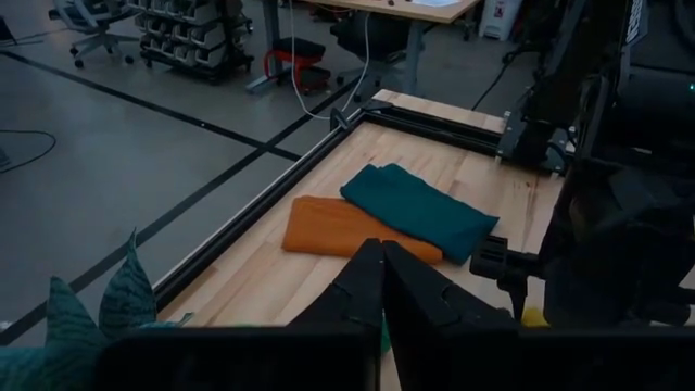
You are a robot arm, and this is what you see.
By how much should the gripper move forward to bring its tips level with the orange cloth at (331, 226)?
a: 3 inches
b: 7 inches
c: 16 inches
c
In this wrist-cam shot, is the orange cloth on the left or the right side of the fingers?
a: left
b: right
a
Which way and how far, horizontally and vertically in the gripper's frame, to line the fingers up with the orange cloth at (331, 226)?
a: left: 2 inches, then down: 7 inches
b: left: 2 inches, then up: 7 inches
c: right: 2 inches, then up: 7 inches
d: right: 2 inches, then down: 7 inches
a
